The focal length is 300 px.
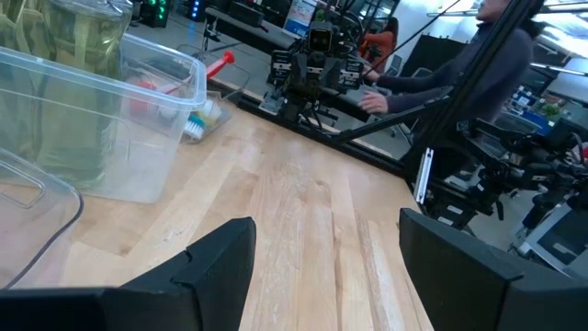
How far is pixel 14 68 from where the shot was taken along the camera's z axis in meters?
0.237

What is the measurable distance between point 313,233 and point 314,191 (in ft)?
0.400

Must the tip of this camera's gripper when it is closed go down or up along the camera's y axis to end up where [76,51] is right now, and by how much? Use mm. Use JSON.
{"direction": "up", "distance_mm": 125}

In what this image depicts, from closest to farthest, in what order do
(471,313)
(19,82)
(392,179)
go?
(471,313) < (19,82) < (392,179)

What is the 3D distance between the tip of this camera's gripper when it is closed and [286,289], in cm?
25.9

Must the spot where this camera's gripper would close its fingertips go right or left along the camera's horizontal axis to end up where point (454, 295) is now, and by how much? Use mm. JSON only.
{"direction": "right", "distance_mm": 29}

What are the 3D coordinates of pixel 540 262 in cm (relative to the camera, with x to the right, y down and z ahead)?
(140.8, 54.2, 169.6)

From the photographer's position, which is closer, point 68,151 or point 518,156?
point 68,151

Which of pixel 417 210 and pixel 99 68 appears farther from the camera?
pixel 417 210

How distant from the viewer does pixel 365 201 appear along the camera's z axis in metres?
0.600

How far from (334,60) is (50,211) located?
48.7 centimetres

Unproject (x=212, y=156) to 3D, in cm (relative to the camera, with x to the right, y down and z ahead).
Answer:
(-14.3, -2.0, 50.9)

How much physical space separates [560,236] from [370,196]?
1.684 metres

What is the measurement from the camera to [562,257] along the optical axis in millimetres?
1633

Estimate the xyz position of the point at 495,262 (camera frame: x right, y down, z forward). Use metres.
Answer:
(0.044, 0.021, 0.066)

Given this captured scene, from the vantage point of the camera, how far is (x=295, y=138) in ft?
2.422

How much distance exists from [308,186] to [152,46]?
1.103 feet

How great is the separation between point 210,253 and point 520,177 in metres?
0.912

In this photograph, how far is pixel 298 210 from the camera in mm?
481

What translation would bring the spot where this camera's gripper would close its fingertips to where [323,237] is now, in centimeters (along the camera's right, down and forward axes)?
(3.1, 8.5, 33.8)

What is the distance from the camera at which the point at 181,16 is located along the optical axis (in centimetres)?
526.7

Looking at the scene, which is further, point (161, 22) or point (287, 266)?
point (161, 22)

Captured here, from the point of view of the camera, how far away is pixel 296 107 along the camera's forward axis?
0.760 metres

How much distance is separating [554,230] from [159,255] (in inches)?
82.80

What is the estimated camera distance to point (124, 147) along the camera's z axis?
0.308 meters

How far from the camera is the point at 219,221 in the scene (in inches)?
15.21

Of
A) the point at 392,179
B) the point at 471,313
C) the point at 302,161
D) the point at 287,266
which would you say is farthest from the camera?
the point at 392,179
